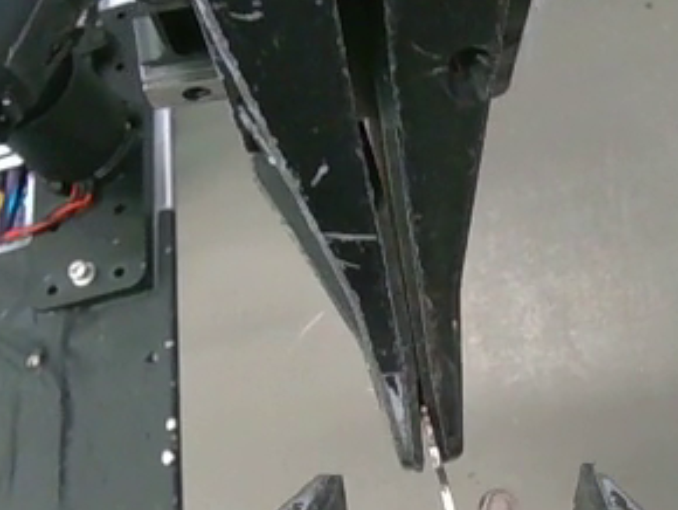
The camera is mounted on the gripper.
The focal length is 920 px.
The estimated distance from the surface at column 33, row 363 to the surface at column 148, row 251 is 8 cm.
The range from the camera to the surface at column 634, row 331 is 40 cm.
The photo places the surface at column 492, row 401 at a depth of 41 cm.
